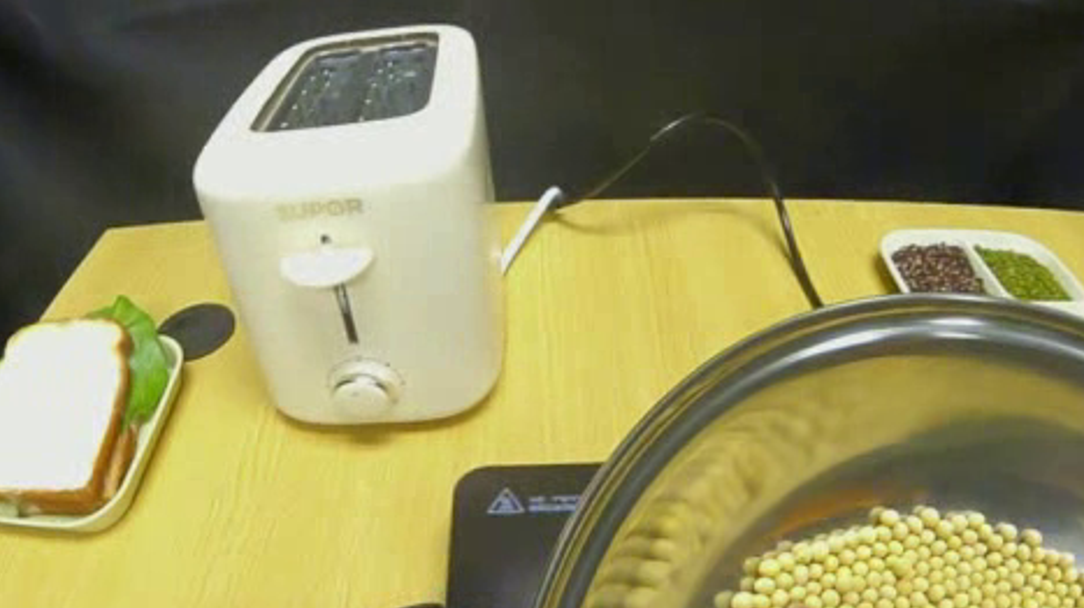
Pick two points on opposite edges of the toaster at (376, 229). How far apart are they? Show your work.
Physical span ~ 11.2 cm
Edges: (217, 246), (489, 217)
Span in the image = sqrt((489 - 217)**2 + (246 - 217)**2) = 274 px
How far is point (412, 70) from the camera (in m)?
0.338
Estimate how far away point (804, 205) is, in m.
0.498
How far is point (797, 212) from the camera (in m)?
0.492
